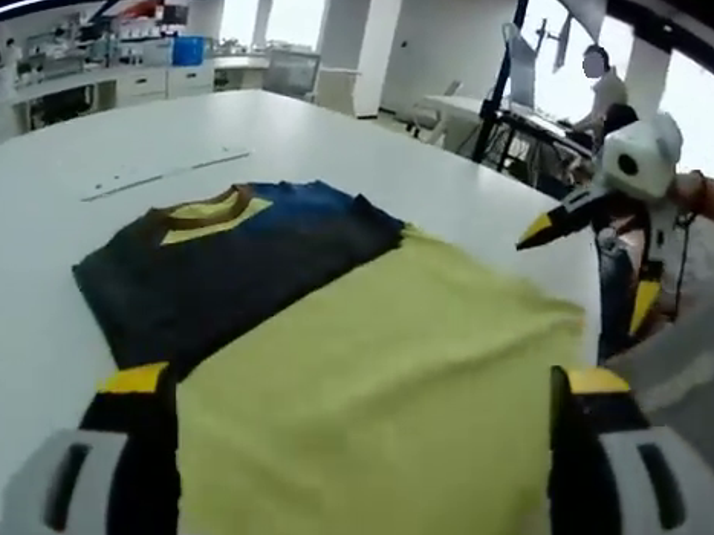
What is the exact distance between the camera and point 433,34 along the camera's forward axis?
157.59 inches

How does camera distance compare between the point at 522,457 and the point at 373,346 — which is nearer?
the point at 522,457

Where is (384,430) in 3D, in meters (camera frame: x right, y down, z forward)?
(0.017, 0.103, 0.184)

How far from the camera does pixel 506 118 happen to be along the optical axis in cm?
73.7

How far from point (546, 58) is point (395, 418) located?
2.045 meters

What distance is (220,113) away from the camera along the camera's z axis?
70.9cm

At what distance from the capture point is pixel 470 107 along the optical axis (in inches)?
80.52

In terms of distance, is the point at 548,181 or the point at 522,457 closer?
the point at 522,457

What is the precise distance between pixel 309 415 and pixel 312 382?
0.080ft

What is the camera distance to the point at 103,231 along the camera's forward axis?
0.273 metres

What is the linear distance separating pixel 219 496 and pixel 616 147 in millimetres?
391

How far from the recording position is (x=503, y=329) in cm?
27.1

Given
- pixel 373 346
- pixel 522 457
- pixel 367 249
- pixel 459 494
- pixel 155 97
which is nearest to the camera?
pixel 459 494

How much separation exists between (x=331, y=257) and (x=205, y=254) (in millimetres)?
121

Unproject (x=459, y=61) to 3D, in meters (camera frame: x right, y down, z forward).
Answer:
(1.574, -3.089, 4.011)

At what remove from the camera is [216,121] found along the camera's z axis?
0.642 meters

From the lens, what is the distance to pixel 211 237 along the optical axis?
0.300 meters

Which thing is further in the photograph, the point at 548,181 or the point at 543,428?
the point at 548,181

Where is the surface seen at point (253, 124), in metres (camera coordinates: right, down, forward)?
(-0.238, -0.320, 0.655)

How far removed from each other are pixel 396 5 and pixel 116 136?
478.3 centimetres

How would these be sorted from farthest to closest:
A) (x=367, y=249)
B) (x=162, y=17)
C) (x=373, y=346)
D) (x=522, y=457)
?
1. (x=162, y=17)
2. (x=367, y=249)
3. (x=373, y=346)
4. (x=522, y=457)

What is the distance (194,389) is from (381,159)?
1.721 feet

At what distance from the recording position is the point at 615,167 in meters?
0.219
